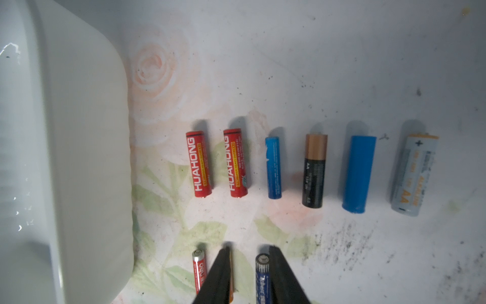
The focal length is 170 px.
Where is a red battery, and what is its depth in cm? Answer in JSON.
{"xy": [196, 145], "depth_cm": 12.7}
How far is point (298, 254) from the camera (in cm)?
13.9
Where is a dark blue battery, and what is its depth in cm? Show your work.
Position in the image: (272, 145)
Edges: (272, 137), (275, 198)
Span in the image = √((275 - 272)² + (198 - 137)²) = 61 px
Real span ≈ 4.2 cm
Depth = focal length · real span / span in the image = 170 · 4.2 / 61 = 11.7 cm
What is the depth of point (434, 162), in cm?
11.4
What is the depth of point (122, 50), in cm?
13.9
